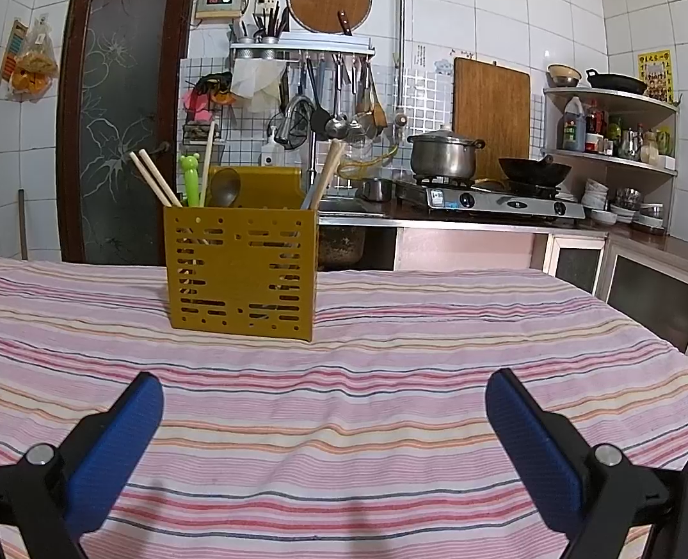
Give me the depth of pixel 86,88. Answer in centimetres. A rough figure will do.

Pixel 86,88 sits about 137 centimetres away.

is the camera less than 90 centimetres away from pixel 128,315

yes

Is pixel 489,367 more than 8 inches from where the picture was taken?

yes

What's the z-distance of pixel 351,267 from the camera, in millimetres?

1332 millimetres from the camera.

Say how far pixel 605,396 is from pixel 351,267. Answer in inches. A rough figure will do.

Roughly 43 inches in a straight line.

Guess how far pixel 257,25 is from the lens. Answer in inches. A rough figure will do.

Around 54 inches.

